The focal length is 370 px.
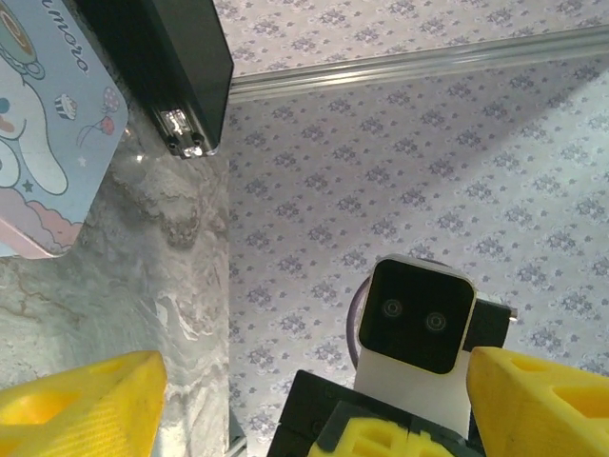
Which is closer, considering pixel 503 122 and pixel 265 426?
pixel 265 426

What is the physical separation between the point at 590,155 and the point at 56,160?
876 millimetres

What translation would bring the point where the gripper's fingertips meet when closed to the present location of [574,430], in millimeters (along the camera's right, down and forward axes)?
(39, -4, -36)

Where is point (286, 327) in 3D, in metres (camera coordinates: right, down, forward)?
(-0.043, 0.189, 0.721)

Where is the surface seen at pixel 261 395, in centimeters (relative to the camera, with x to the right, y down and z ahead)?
(-8.9, 31.0, 69.3)

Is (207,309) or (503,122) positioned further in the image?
(503,122)

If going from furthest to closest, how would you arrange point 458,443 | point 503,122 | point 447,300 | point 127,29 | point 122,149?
1. point 503,122
2. point 122,149
3. point 127,29
4. point 447,300
5. point 458,443

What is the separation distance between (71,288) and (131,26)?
241 millimetres

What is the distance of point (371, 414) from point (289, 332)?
602 mm

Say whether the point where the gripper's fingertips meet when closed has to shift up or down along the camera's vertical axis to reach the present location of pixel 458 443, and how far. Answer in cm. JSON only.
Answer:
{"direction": "down", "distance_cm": 4.0}

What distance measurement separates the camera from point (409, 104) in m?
0.81

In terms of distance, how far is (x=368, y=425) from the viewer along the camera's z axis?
0.13m

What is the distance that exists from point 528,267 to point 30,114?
0.76 m

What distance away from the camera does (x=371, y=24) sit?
0.73 metres

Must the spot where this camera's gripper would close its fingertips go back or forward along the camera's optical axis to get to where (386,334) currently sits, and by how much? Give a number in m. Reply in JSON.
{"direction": "forward", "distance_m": 0.064}

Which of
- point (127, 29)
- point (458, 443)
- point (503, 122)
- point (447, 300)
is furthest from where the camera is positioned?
point (503, 122)

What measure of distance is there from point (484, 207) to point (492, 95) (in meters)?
0.25

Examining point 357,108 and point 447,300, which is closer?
point 447,300

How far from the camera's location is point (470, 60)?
80.1cm

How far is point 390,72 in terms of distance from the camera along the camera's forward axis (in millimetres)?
822

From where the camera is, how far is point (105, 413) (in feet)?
0.23

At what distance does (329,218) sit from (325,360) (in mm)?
277

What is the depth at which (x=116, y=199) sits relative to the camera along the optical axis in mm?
364

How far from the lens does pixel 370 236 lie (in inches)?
29.47

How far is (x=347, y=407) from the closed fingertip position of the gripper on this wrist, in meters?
0.05

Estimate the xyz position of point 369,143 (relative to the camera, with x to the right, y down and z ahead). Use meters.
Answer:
(0.130, -0.184, 0.801)

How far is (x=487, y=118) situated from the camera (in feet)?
2.55
